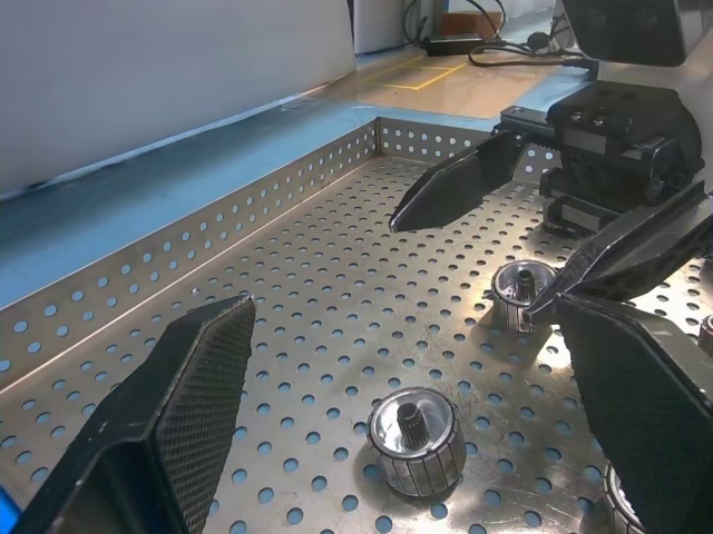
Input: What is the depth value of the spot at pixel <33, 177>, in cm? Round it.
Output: approximately 43 centimetres
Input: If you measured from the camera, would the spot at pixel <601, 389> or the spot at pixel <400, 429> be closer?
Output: the spot at pixel <601, 389>
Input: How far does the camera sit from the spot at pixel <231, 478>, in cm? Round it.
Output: approximately 18 centimetres
